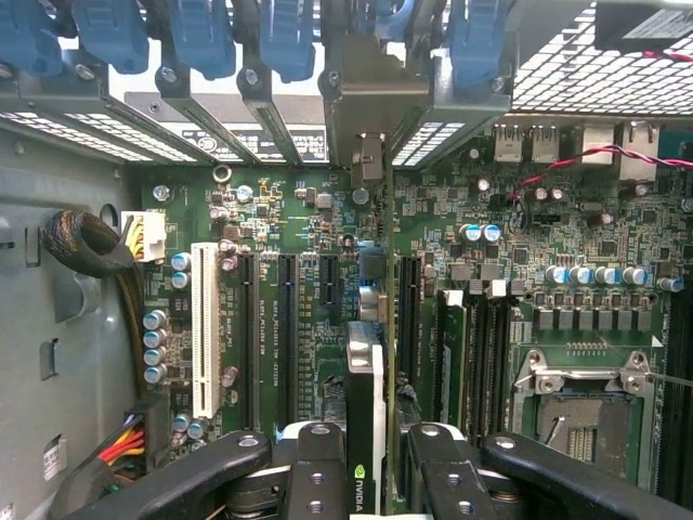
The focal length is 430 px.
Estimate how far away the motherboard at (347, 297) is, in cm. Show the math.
Physical size ~ 27.2 cm
Edge pixels: (147, 285), (668, 318)
Size in pixels = sqrt((668 - 147)**2 + (318 - 285)**2) = 522 px
Distance from the camera = focal length * physical size / size in pixels = 430 * 27.2 / 522 = 22.4 cm
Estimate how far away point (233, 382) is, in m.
0.221
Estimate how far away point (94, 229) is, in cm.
16.9
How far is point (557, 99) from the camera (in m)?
0.162
